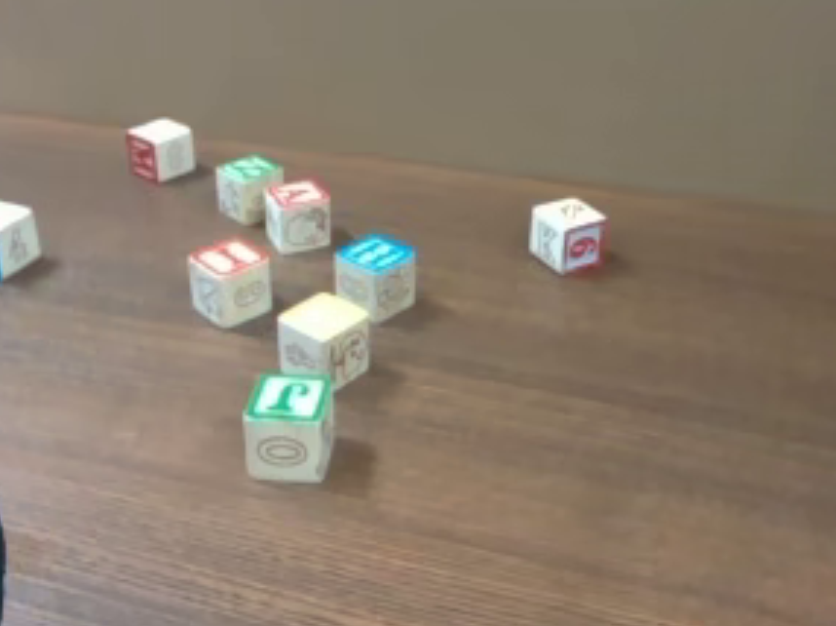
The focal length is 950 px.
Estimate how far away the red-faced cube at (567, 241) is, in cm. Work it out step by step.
Actual size ≈ 4.0 cm
Edge pixels: (567, 200), (567, 273)
Size in pixels = 273 - 200 = 73 px
Distance from the camera = focal length · actual size / size in pixels = 950 · 4.0 / 73 = 52.1 cm
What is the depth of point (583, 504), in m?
0.36
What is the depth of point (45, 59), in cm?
69.9
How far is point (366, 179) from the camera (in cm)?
63.2
